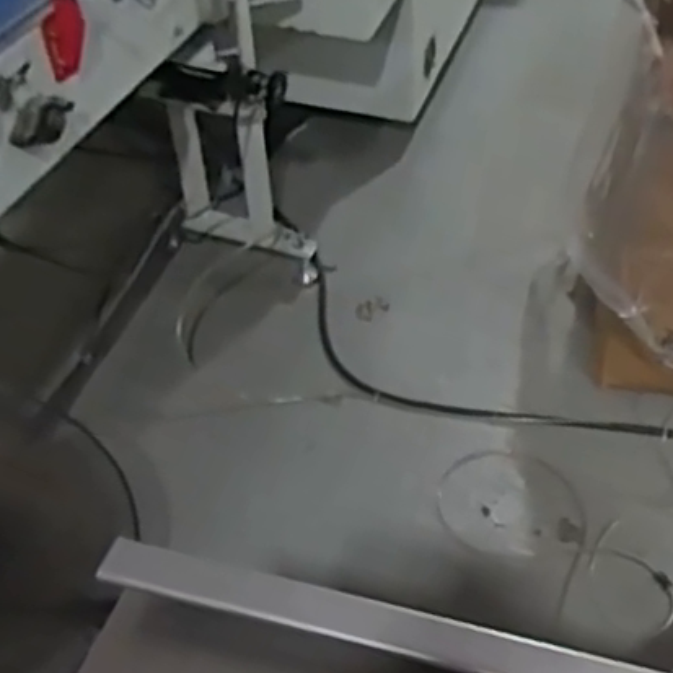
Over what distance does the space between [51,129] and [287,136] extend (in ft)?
3.76

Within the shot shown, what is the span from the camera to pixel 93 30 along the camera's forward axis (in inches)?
55.08

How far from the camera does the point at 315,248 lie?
2271 millimetres

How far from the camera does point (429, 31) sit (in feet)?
8.35

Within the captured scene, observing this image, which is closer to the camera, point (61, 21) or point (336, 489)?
point (61, 21)

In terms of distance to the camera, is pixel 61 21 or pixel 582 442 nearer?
pixel 61 21

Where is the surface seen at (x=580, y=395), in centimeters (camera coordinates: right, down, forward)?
(53.0, 12.7, 194.6)

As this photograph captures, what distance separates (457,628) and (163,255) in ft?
6.12

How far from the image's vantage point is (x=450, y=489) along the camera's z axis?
1.74 meters

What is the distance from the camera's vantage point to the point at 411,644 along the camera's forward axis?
0.59 metres

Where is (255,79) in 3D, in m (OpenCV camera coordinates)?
(-0.154, -0.506, 1.895)

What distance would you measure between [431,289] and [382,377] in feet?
0.90

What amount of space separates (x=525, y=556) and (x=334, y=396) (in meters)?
0.56

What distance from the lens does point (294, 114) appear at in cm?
248.5

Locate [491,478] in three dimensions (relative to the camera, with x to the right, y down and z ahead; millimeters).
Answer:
(300, 275, 1751)

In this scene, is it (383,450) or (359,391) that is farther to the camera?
(359,391)

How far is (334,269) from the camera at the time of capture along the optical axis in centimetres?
229.5

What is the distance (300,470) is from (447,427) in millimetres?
310

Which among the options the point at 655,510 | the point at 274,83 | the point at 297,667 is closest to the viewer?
the point at 297,667

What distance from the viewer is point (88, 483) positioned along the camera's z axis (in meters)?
1.50

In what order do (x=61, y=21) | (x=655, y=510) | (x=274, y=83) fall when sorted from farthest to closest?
(x=274, y=83) > (x=655, y=510) > (x=61, y=21)

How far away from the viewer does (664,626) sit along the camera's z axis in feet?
4.95

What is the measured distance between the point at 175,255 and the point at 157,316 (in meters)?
0.21
